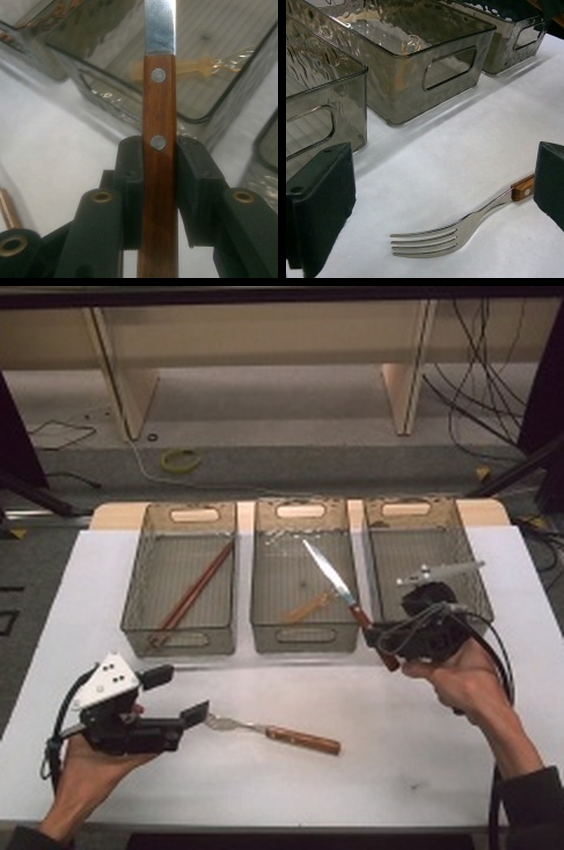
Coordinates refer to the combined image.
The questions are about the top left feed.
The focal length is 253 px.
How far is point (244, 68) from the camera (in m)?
0.154
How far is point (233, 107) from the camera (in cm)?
18.7
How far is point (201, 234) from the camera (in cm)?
7.3
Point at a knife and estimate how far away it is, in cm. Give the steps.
Location: (159, 104)
Opposite edges: (143, 139), (175, 139)
Size in the image = 175 - 143 = 32 px
Actual size ~ 1.1 cm
Distance from the camera = focal length * actual size / size in the image = 253 * 1.1 / 32 = 8.7 cm
